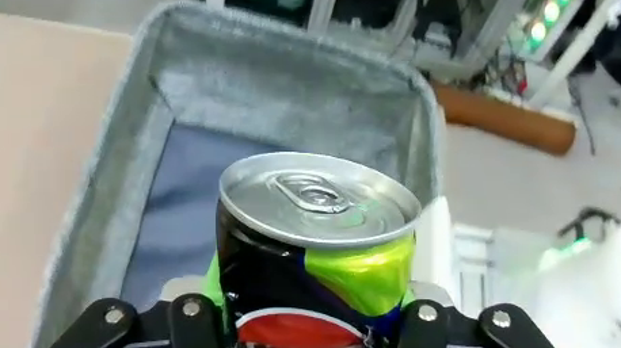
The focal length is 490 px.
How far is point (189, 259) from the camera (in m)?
0.343
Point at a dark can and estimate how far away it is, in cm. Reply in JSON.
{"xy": [313, 228], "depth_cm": 10.9}
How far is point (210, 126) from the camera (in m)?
0.403
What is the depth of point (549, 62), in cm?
157.3
